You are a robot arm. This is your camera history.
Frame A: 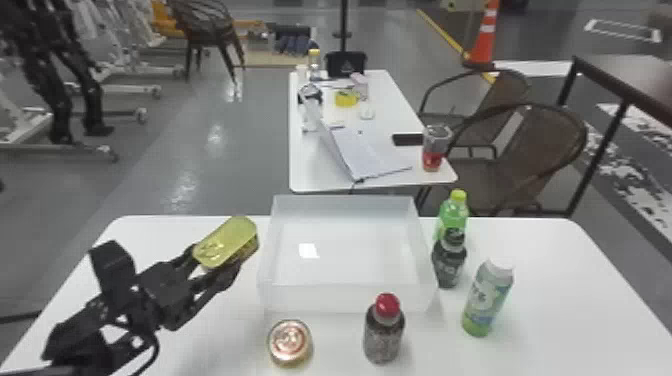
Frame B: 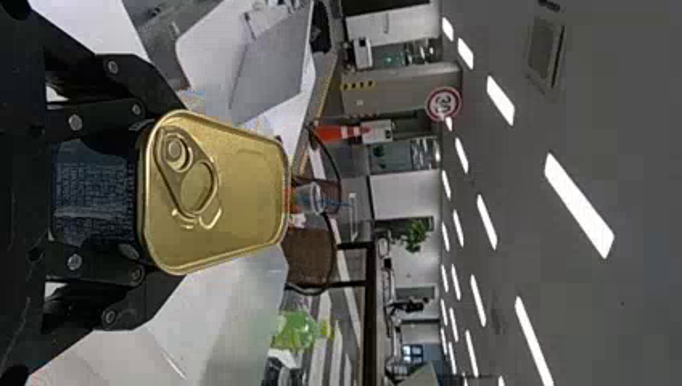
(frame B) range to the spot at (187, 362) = 0.48 meters
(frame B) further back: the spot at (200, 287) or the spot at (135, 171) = The spot at (200, 287)
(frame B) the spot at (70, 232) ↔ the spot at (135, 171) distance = 0.03 meters
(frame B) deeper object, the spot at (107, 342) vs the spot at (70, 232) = The spot at (107, 342)
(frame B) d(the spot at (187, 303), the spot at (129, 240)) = 0.45 meters
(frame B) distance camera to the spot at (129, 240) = 0.12 meters
